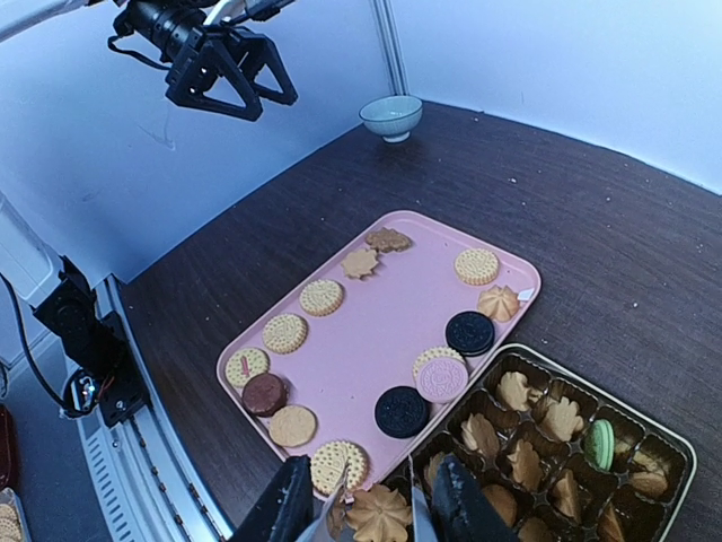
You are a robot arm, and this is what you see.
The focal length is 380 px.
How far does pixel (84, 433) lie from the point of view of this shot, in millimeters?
Looks like 353 millimeters.
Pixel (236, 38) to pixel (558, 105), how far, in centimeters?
Roughly 53.2 centimeters.
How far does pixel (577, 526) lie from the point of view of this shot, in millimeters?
Looks like 177 millimeters.
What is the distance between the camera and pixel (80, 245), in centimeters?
Around 52.1 centimeters.
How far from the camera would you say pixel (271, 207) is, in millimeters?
Roughly 593 millimeters from the viewpoint.
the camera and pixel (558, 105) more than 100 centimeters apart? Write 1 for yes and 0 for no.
0
